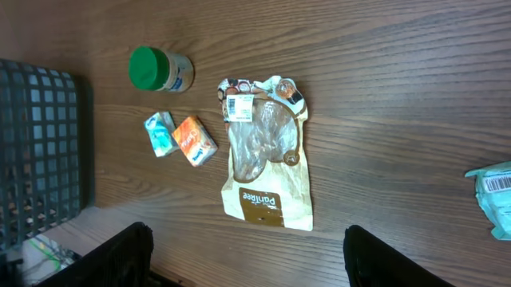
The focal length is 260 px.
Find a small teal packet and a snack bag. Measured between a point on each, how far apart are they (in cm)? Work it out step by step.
Small teal packet: pixel (493, 174), depth: about 26.1 cm
Snack bag: pixel (265, 190), depth: about 37.8 cm
Difference across the image: about 23.0 cm
Depth difference = 37.8 - 26.1 = 11.7 cm
Straight-line distance = sqrt(difference across the image^2 + depth difference^2) = sqrt(23.0^2 + 11.7^2) = 25.8 cm
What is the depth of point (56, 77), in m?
0.53
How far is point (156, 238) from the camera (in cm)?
55.8
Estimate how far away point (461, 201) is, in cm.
29.1
